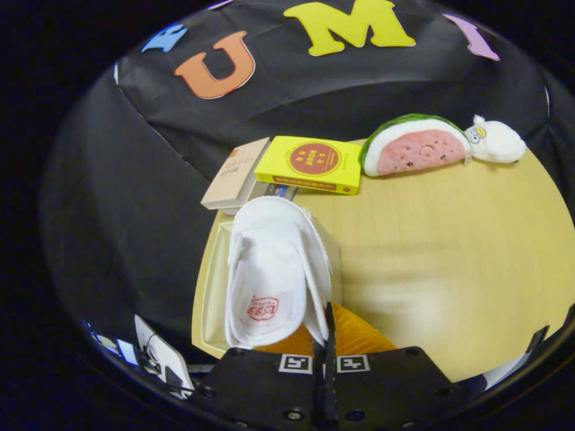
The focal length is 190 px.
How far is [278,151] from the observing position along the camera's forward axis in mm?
515

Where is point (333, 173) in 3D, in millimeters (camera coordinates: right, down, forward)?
(110, -117, 450)

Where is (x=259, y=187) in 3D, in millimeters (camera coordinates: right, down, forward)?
(-77, -87, 514)

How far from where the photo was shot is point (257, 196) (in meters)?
0.510

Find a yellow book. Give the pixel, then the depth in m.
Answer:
(311,163), 0.476 m

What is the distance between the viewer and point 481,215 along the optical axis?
25.8cm

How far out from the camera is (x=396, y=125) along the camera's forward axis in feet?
1.121

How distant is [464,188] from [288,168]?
0.450m

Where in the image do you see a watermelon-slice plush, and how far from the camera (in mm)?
(413, 146), 336 mm

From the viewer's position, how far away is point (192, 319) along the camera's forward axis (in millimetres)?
473

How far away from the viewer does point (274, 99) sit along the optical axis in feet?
1.898

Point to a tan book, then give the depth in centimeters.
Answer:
(236, 173), 54.4 centimeters

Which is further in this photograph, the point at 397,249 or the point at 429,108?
the point at 429,108

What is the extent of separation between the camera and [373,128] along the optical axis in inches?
23.79

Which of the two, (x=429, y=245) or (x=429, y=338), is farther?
(x=429, y=245)

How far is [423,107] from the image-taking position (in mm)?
456

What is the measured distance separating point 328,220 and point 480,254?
14.15 inches

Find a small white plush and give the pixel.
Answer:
(494, 142)

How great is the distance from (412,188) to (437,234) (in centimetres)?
15.1

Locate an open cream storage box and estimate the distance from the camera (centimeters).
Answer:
(214,286), 30.3 centimeters

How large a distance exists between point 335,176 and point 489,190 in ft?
1.350

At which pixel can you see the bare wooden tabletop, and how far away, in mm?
[467,251], 245 mm

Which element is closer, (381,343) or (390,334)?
(381,343)
